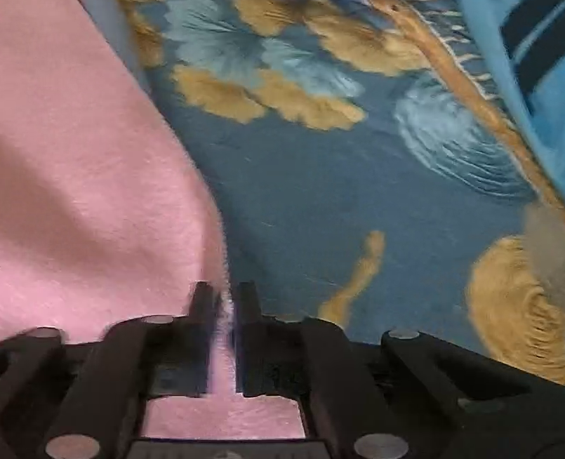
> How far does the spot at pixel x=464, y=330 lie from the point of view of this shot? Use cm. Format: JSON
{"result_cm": 22.8}
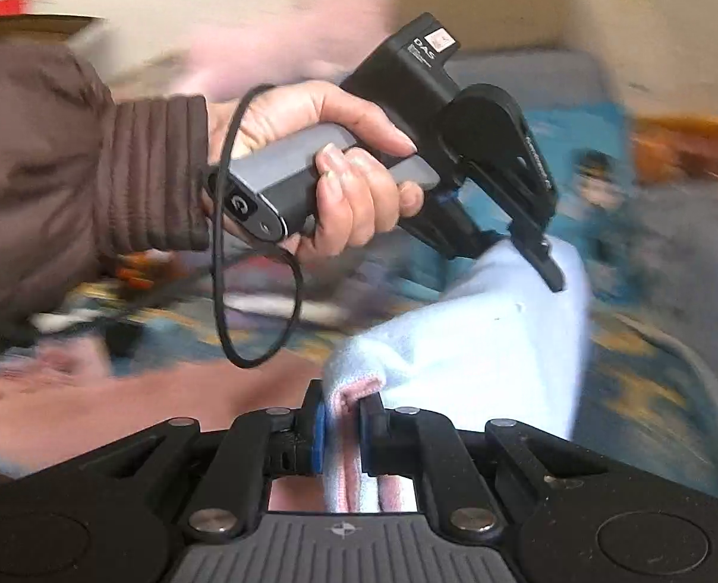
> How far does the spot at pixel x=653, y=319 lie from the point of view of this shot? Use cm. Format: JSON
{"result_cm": 50.8}
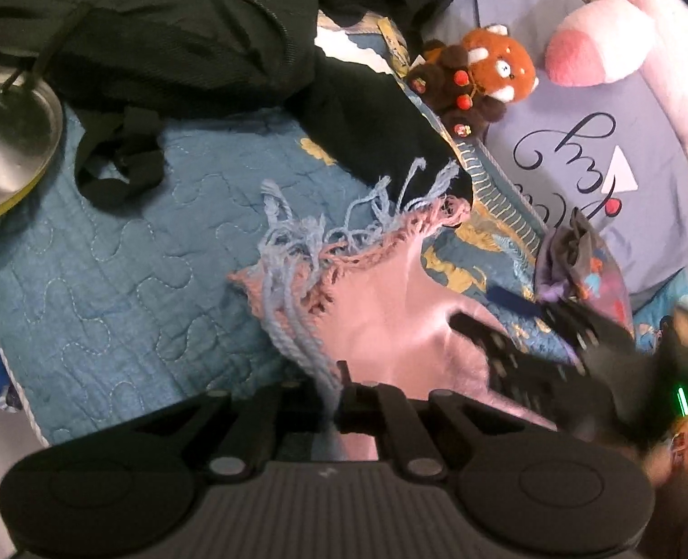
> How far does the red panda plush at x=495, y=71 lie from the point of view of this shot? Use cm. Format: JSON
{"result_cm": 50.4}
